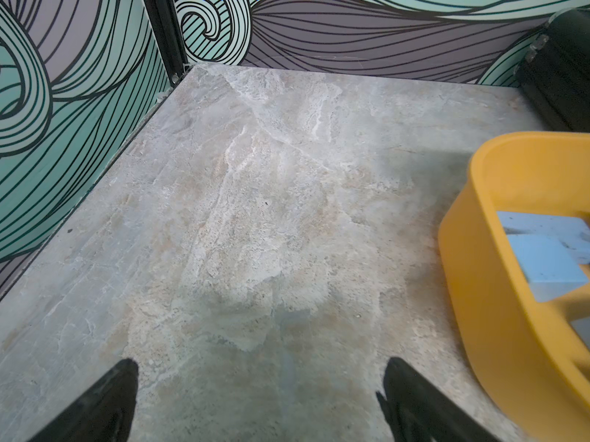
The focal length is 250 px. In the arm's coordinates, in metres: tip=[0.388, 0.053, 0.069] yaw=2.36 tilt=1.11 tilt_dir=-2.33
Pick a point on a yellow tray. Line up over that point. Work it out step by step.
Yellow tray: pixel (535, 172)
Where the gripper would land: (267, 385)
Gap right in the picture ~ 0.186 m
Gap up in the picture ~ 0.109 m
Picture right, in the arm's axes = (cos(yaw), sin(yaw)) = (cos(2.36), sin(2.36)) = (-0.710, 0.704)
Picture up, in the arm's axes = (-sin(yaw), cos(yaw)) = (-0.704, -0.710)
Move = gap right * picture right + gap up * picture up = 0.186 * (-0.710, 0.704) + 0.109 * (-0.704, -0.710) = (-0.209, 0.054) m
Target = tip + move = (0.388, 0.053) + (-0.209, 0.054) = (0.179, 0.107) m
Length of the move = sqrt((-0.209)**2 + 0.054**2) = 0.216 m
Lined up already (within 0.02 m)? 0.216 >= 0.02, so no
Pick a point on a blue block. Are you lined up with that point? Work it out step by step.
Blue block: pixel (535, 260)
Where the gripper would land: (267, 385)
Gap right in the picture ~ 0.162 m
Gap up in the picture ~ 0.055 m
Picture right, in the arm's axes = (cos(yaw), sin(yaw)) = (cos(2.36), sin(2.36)) = (-0.710, 0.704)
Picture up, in the arm's axes = (-sin(yaw), cos(yaw)) = (-0.704, -0.710)
Move = gap right * picture right + gap up * picture up = 0.162 * (-0.710, 0.704) + 0.055 * (-0.704, -0.710) = (-0.154, 0.075) m
Target = tip + move = (0.388, 0.053) + (-0.154, 0.075) = (0.234, 0.128) m
Length of the move = sqrt((-0.154)**2 + 0.075**2) = 0.171 m
Lined up (within 0.02 m)? 0.171 >= 0.02, so no
